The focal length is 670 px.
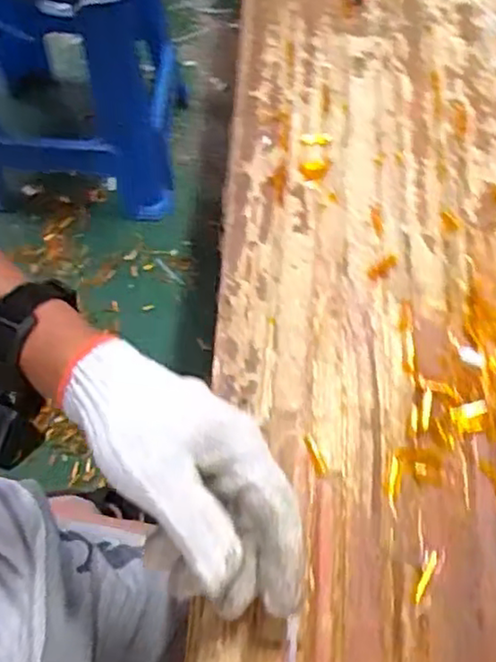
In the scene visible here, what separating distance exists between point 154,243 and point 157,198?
9.1cm

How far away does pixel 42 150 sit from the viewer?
48.55 inches

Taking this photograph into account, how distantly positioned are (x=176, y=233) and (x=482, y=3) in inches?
33.03

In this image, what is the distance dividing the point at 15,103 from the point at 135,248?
45.3cm

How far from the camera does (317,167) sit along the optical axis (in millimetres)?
520

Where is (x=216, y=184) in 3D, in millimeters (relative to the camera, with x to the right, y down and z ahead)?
(-66, -309, 1393)

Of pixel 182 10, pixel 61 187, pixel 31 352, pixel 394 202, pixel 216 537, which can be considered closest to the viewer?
pixel 216 537

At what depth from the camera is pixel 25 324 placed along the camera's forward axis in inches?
14.60

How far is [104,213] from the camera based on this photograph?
1386mm

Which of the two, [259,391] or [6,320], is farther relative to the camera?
[259,391]

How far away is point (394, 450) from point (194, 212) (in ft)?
3.35

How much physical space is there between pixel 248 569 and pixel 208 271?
103.7 centimetres

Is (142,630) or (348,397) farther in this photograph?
(142,630)

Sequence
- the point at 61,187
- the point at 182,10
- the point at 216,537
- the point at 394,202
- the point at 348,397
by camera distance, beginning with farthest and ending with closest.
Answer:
1. the point at 182,10
2. the point at 61,187
3. the point at 394,202
4. the point at 348,397
5. the point at 216,537

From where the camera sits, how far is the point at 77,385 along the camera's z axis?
0.35 meters

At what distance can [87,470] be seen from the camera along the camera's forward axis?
115.2 centimetres

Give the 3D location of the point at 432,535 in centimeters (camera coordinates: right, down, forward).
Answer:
(10.8, 11.9, 39.1)

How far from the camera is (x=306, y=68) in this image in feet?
1.89

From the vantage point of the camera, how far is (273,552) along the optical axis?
33.2 centimetres

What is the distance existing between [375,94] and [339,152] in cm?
7.6

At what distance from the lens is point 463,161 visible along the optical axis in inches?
20.96

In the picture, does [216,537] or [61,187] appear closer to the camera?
[216,537]

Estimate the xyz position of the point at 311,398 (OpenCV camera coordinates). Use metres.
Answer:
(0.041, 0.043, 0.434)
